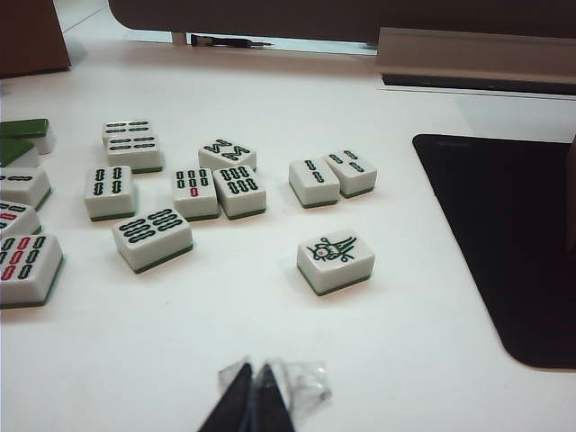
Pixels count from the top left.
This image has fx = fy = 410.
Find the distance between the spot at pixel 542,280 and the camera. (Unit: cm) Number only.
28.8
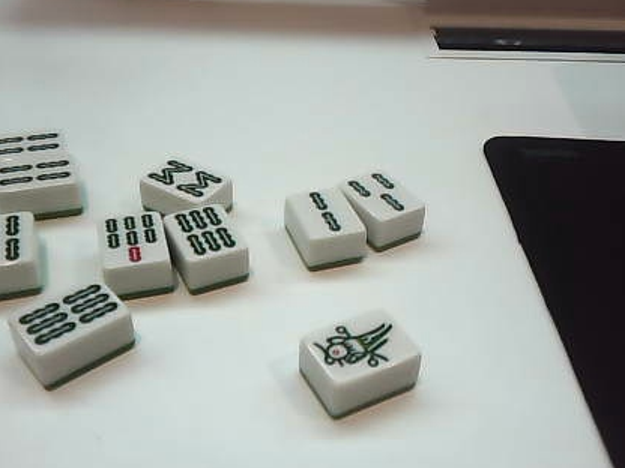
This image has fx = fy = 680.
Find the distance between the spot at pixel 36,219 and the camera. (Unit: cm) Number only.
38.5
